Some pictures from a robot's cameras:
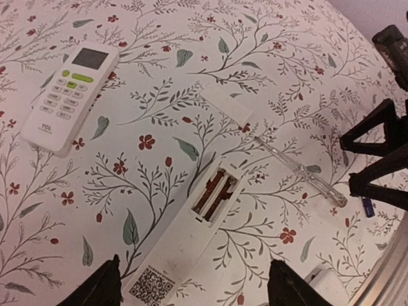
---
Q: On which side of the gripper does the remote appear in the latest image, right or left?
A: left
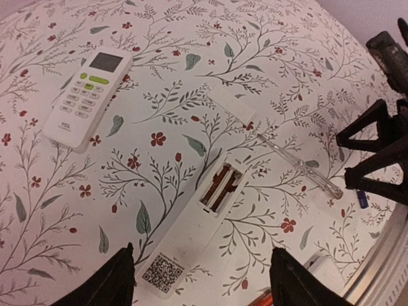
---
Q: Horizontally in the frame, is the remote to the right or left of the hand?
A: left
